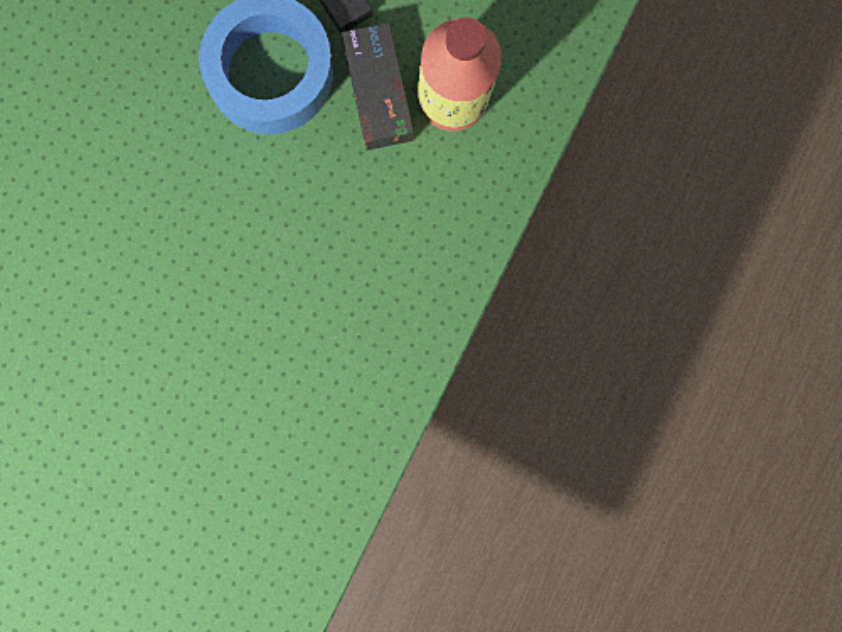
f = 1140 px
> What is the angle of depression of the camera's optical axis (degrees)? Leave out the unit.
85
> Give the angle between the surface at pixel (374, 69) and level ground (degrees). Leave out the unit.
0
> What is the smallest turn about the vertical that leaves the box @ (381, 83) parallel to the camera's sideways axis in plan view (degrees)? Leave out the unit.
78
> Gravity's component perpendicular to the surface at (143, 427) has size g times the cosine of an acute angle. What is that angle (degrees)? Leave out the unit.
0
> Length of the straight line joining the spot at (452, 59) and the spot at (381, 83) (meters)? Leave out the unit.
0.13
